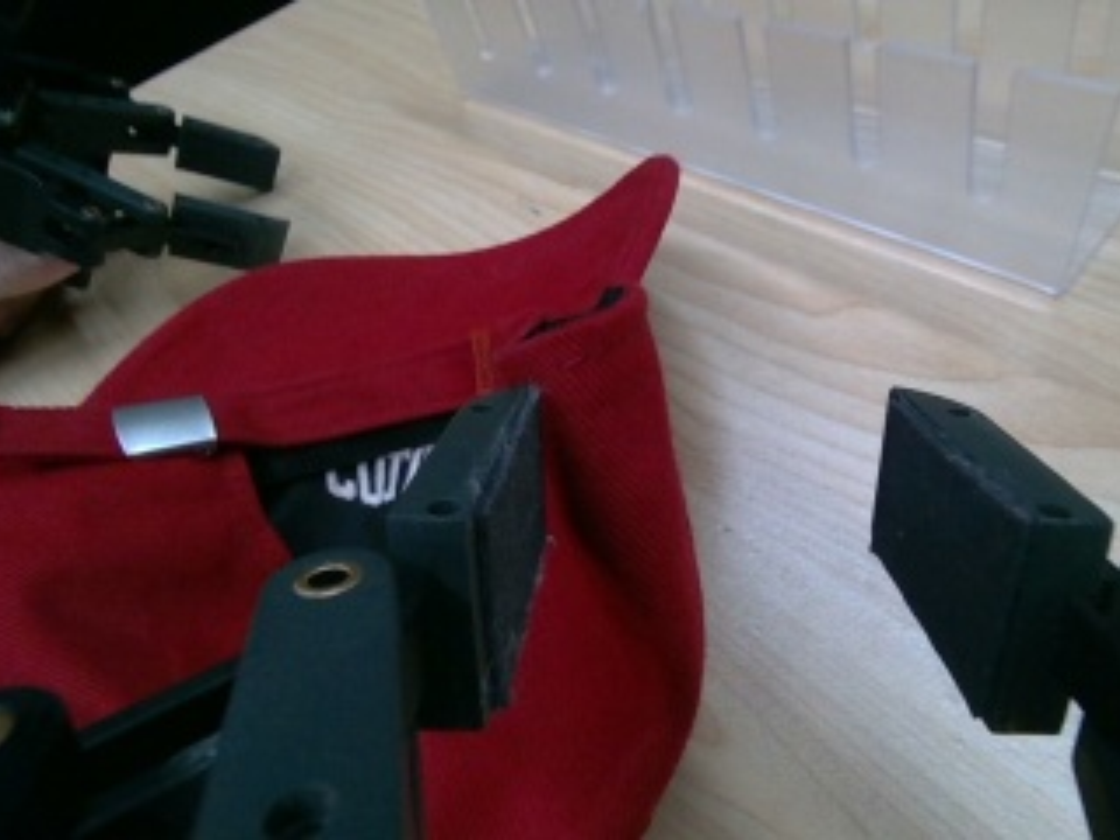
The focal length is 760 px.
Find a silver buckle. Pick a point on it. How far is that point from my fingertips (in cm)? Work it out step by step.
Where the fingertips would meet: at (709, 463), depth ≈ 11.2 cm
Silver buckle: at (166, 425), depth ≈ 22.9 cm
Forward = object depth - fingertip depth = 22.9 - 11.2 = 11.7 cm
Right of the fingertips ≈ -15.5 cm
Down from the fingertips ≈ -0.5 cm
Straight-line distance = √(forward² + right² + down²) = √(11.7² + (-15.5)² + (-0.5)²) = 19.4 cm
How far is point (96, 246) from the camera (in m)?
0.26
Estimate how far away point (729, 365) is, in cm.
24.0
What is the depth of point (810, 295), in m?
0.25
